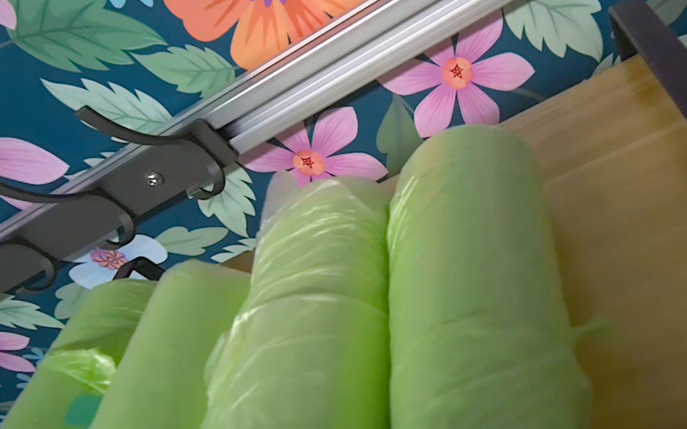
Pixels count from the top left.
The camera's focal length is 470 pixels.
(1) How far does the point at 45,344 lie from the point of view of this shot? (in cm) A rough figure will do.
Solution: 53
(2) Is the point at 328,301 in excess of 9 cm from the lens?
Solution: yes
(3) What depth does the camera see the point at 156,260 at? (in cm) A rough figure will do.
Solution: 44
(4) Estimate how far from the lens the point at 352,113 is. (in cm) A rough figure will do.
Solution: 32
